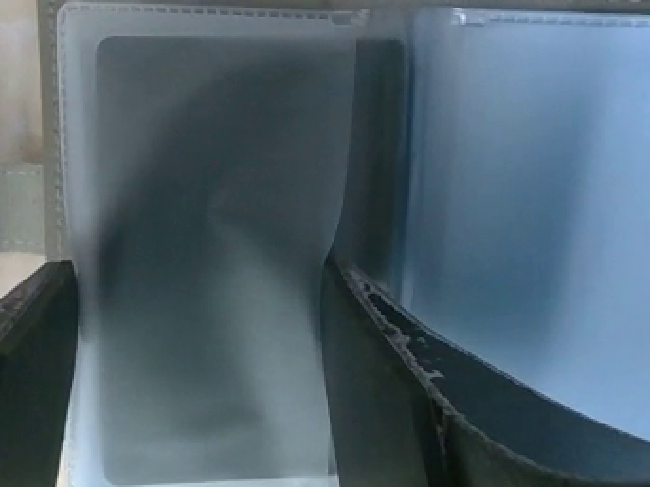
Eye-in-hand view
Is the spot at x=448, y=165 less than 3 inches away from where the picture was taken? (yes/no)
No.
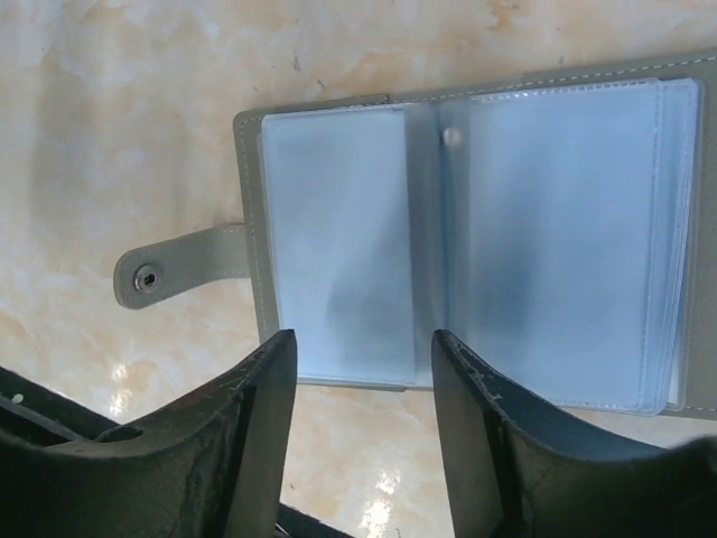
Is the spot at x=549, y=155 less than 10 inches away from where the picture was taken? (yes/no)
Yes.
